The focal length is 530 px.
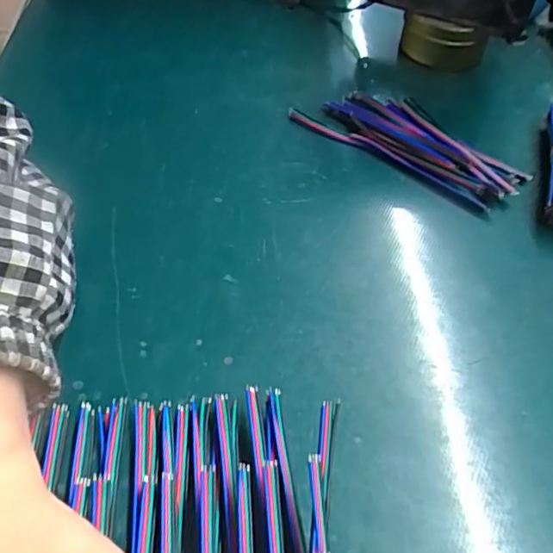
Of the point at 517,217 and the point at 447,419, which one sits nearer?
the point at 447,419

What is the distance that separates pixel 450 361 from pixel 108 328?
0.162 metres

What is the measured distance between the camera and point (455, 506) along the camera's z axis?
210 millimetres

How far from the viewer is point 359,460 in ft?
0.719

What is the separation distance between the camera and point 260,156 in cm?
32.6

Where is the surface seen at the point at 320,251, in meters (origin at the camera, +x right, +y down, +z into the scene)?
(0.024, -0.013, 0.286)

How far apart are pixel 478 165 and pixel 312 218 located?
103 mm

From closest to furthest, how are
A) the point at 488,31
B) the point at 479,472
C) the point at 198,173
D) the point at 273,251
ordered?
the point at 479,472 → the point at 273,251 → the point at 198,173 → the point at 488,31

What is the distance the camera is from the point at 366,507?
20.9 centimetres

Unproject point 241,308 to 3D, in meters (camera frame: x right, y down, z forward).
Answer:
(-0.017, 0.016, 0.262)

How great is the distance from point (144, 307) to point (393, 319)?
122 millimetres

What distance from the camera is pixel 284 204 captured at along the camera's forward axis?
308 millimetres

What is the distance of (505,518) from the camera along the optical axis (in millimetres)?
207

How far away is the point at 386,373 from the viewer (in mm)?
243

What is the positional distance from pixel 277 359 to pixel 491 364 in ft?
0.326

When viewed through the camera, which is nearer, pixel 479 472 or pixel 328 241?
pixel 479 472

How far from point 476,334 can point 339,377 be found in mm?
72

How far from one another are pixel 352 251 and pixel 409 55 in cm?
19.6

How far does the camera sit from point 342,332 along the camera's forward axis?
0.837 ft

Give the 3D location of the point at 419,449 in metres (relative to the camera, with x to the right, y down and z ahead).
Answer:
(0.060, 0.072, 0.223)

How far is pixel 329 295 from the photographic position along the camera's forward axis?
10.55 inches

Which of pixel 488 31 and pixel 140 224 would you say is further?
pixel 488 31

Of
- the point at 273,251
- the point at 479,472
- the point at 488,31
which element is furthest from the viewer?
the point at 488,31
